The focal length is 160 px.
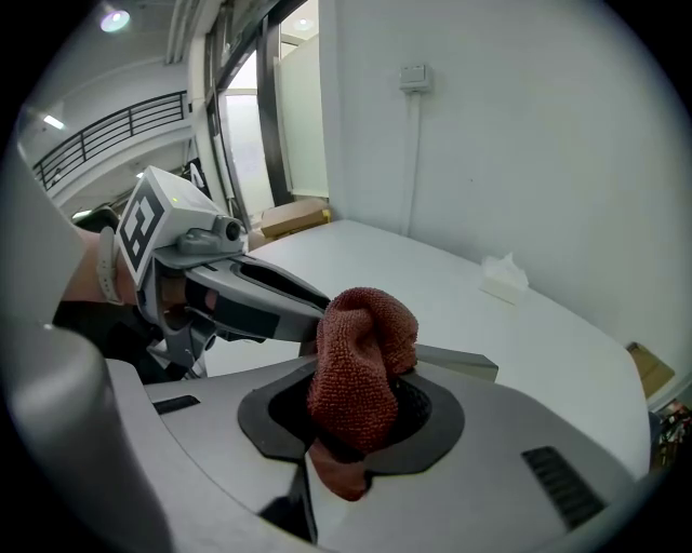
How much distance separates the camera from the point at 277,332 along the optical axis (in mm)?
103

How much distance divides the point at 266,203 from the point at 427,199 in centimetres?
305.4

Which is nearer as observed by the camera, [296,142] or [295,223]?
[295,223]

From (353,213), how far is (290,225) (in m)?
0.276

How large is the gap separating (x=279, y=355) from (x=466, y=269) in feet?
1.521

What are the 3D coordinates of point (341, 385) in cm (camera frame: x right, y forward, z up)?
(-0.4, 5.8, -4.4)

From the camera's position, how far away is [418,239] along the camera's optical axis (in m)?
0.565

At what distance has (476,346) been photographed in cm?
21.3

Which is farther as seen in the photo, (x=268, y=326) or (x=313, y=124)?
(x=313, y=124)

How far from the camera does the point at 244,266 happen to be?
133 mm

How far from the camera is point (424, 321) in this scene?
267 mm

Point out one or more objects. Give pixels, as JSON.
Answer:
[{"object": "bunched red cloth", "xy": [362, 362]}]

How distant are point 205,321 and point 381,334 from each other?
15.4cm

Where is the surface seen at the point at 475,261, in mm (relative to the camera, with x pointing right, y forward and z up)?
(408, 463, 41)

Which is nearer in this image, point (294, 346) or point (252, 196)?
point (294, 346)

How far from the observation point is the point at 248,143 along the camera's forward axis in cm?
198.7

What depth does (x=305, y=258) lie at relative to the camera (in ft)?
1.527

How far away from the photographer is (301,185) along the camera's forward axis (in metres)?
1.330
